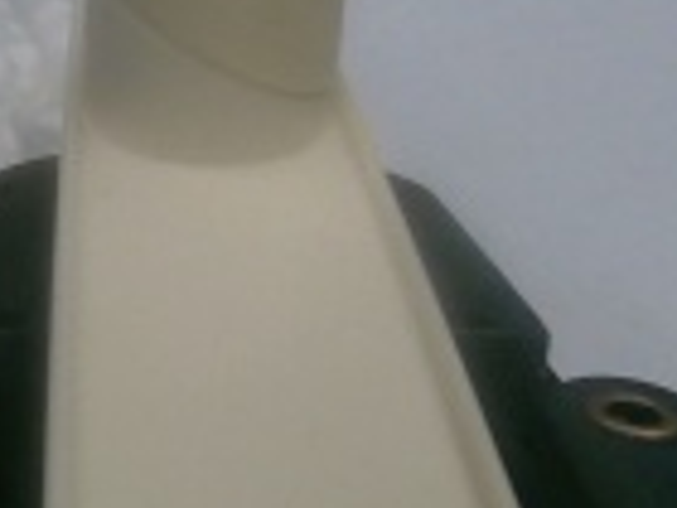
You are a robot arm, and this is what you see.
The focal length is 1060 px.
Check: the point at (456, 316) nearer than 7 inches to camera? yes
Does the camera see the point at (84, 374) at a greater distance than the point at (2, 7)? no
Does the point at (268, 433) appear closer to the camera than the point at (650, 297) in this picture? yes
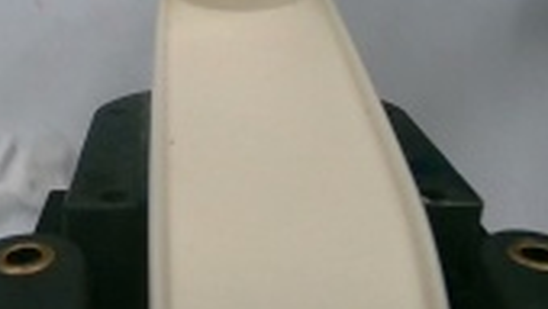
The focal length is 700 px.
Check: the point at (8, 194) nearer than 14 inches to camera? yes
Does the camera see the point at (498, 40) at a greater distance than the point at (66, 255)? yes
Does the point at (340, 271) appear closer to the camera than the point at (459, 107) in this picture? yes
